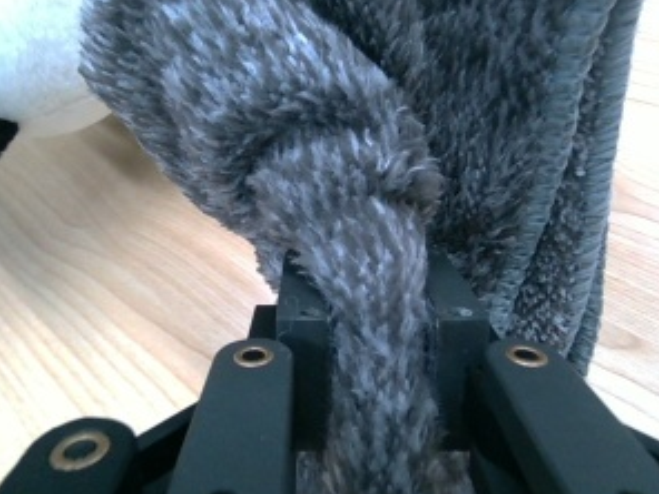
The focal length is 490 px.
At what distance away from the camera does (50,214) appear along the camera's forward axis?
0.875 ft

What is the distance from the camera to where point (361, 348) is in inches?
2.92

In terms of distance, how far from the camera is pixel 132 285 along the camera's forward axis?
0.23m

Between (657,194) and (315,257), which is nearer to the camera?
(315,257)

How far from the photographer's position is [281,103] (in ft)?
0.26

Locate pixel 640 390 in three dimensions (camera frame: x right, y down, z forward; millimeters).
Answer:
(102, 47, 159)

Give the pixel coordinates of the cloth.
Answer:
(375, 274)

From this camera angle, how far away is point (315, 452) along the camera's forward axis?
0.08 m

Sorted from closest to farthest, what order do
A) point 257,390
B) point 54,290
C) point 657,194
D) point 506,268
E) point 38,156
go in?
point 257,390, point 506,268, point 657,194, point 54,290, point 38,156

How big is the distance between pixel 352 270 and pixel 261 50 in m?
0.04

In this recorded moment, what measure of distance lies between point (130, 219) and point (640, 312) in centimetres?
23.2

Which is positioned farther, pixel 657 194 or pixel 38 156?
pixel 38 156

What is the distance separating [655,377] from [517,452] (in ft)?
0.44

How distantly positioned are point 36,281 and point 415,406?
233 mm

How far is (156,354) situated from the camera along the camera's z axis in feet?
0.67

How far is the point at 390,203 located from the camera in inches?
3.16

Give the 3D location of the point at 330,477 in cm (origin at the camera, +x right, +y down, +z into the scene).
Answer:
(0.0, 3.6, 7.5)

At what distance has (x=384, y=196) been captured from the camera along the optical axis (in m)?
0.08
